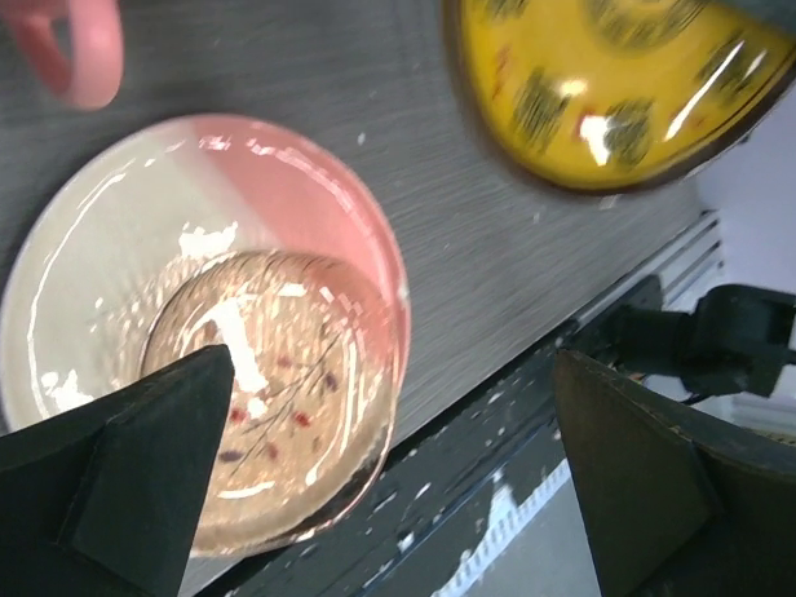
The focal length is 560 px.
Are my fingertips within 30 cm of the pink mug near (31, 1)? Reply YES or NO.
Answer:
YES.
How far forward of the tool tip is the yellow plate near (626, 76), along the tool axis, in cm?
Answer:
Around 8.6 cm.
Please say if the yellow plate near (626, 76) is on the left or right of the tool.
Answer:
Right.
